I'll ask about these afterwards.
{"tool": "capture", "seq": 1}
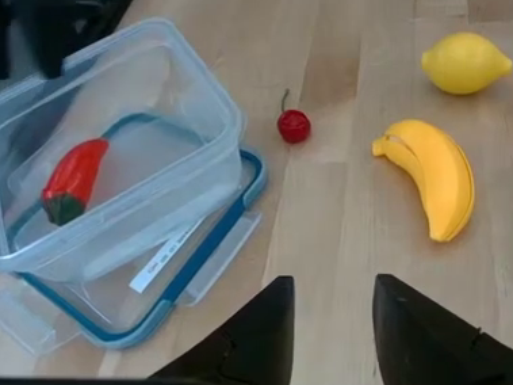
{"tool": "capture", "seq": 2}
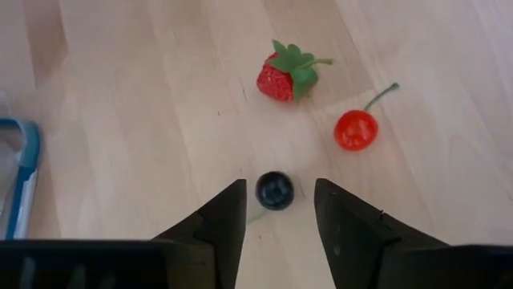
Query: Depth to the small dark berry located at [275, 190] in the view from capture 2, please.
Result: 6.0 inches
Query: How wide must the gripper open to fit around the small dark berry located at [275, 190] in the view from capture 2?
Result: 0.9 inches
